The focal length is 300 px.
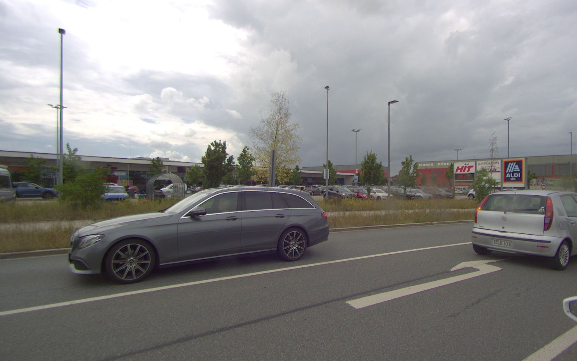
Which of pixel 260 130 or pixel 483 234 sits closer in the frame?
pixel 483 234

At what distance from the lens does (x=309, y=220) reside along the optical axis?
6.25 m

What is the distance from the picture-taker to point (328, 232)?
21.5 ft

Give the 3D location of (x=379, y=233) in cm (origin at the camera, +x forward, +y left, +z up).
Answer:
(967, -290, -161)

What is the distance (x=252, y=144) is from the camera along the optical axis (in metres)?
17.7

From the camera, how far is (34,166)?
45.4 metres

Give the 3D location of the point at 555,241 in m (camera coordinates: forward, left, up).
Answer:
(5.45, -4.88, -1.03)

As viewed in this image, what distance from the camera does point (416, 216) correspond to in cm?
1354

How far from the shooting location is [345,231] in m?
10.2

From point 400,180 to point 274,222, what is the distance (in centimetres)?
2855

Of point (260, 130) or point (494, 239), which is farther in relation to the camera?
point (260, 130)

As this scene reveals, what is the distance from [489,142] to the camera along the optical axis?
2828 cm

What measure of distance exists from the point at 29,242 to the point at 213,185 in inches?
614

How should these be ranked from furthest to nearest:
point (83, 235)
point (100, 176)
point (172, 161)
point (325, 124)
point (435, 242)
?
point (172, 161)
point (325, 124)
point (100, 176)
point (435, 242)
point (83, 235)

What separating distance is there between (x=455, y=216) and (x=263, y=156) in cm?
1113

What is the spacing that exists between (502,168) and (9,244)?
1469 inches

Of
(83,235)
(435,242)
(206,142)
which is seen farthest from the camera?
(206,142)

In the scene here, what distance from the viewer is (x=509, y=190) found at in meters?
46.1

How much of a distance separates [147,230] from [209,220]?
3.21 ft

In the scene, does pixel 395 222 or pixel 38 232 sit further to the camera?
pixel 395 222

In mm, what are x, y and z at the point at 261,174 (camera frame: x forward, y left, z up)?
(17534, 1757, 470)

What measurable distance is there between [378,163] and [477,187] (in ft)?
28.6

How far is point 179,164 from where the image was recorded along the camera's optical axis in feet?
224
